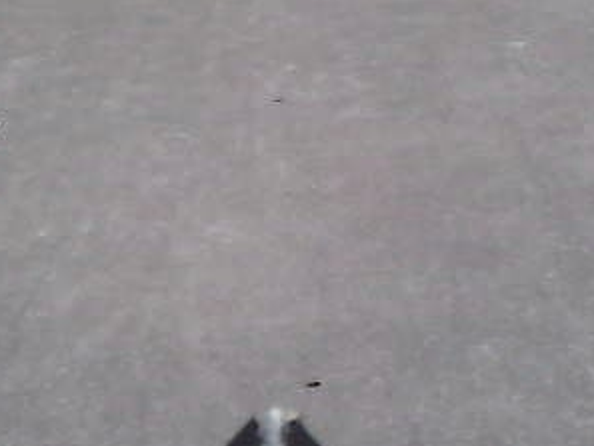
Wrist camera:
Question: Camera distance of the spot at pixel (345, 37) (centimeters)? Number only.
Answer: 60.0

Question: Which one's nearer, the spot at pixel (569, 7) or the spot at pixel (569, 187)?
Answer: spot at pixel (569, 187)

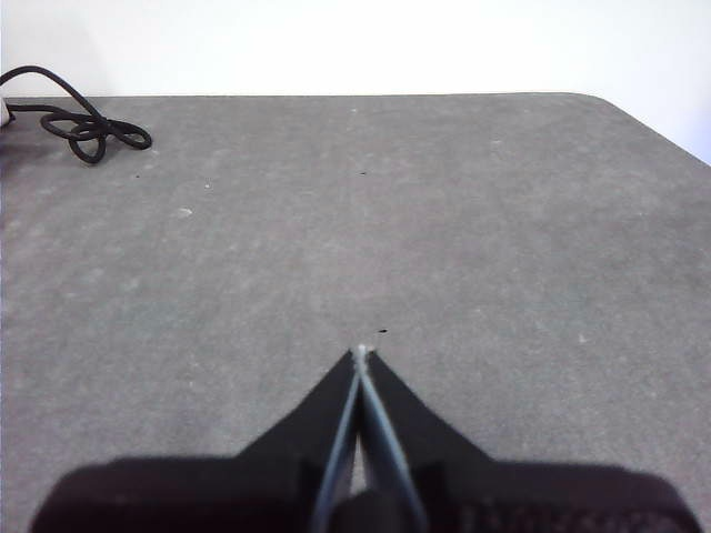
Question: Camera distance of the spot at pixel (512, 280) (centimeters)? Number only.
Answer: 35.9

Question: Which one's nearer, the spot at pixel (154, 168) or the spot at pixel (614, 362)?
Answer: spot at pixel (614, 362)

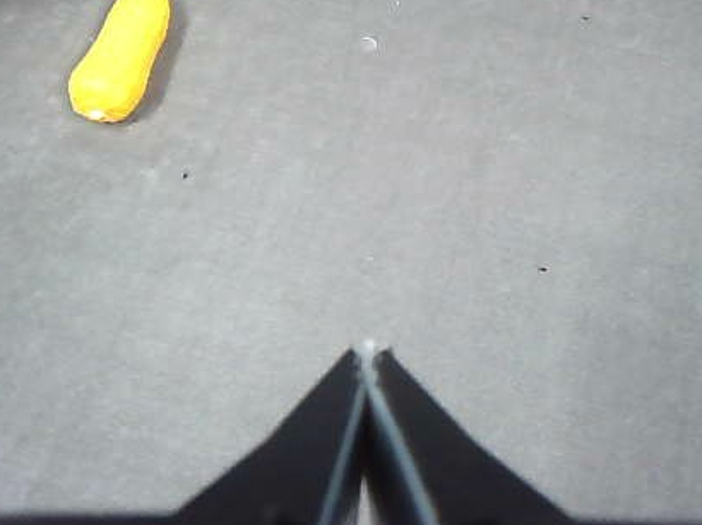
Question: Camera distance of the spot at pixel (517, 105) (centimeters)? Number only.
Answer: 56.4

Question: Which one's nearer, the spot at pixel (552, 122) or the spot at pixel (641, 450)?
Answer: spot at pixel (641, 450)

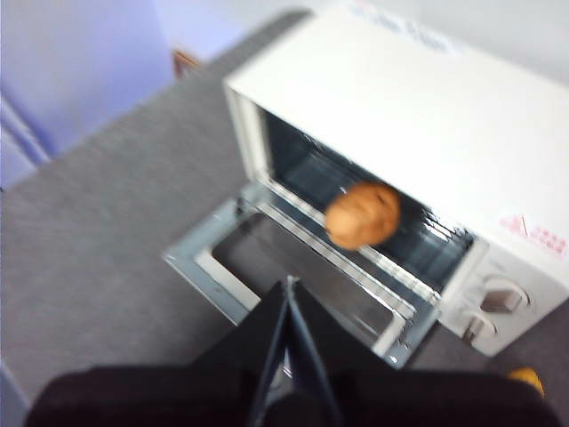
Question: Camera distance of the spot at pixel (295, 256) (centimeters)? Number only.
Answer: 53.5

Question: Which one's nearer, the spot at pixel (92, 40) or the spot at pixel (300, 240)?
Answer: spot at pixel (300, 240)

